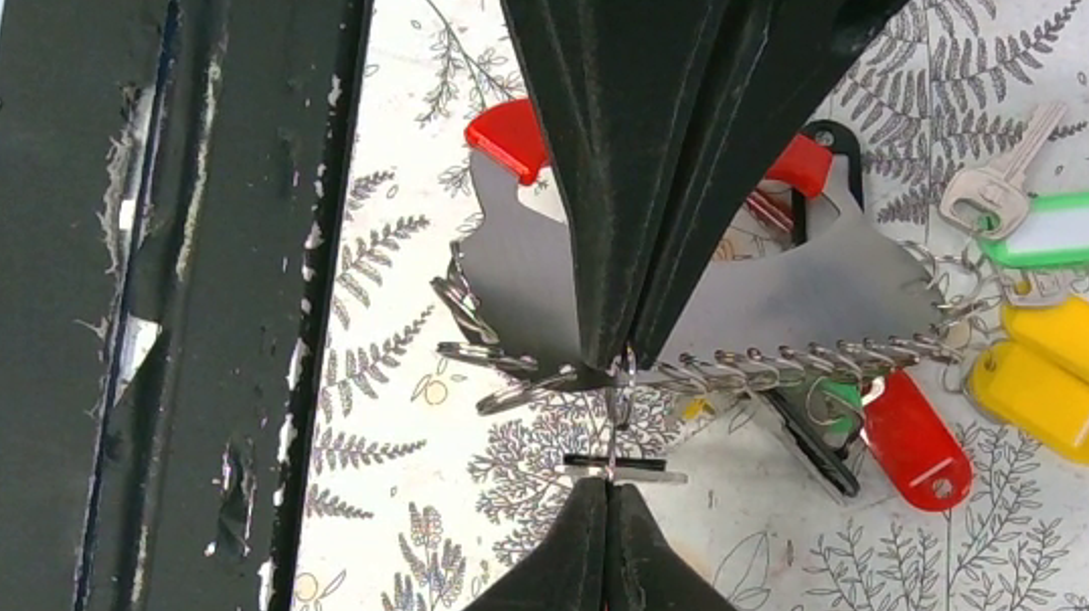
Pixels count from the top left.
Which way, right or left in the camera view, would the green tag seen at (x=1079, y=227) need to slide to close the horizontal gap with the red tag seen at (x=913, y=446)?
left
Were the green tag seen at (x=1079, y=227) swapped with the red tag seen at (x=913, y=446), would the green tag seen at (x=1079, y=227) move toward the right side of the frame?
no
